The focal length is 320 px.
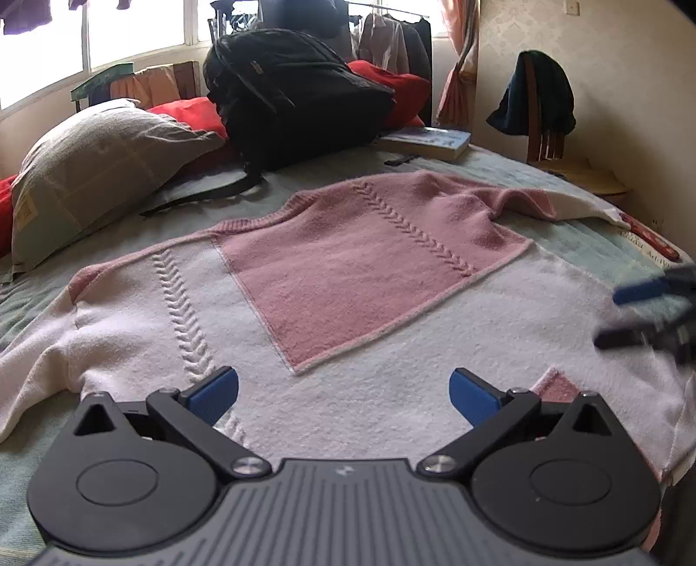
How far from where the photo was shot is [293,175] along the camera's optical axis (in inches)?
20.93

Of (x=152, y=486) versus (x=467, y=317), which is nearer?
(x=152, y=486)

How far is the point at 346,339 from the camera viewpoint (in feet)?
0.695

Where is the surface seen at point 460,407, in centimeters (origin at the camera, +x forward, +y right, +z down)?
(12.4, 4.8, 4.8)

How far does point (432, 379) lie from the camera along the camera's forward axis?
185mm

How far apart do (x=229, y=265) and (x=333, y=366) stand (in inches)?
5.70

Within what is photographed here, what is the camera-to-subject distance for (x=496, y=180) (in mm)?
532

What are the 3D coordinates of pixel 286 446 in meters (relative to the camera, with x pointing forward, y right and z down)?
(0.151, -0.030, 0.079)

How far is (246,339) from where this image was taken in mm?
211

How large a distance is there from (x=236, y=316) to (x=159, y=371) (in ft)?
0.232

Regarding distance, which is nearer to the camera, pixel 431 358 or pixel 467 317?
pixel 431 358

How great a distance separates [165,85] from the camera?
1.213 metres

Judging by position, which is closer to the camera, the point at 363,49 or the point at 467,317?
the point at 467,317

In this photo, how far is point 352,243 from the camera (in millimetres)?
307

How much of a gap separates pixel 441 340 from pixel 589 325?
0.453 ft

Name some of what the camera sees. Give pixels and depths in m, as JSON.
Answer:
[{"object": "grey pillow", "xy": [100, 170], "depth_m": 0.401}, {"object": "book", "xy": [428, 141], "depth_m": 0.672}, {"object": "black backpack", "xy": [296, 100], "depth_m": 0.474}]

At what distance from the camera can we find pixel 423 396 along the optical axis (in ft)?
0.574

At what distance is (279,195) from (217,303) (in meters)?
0.260
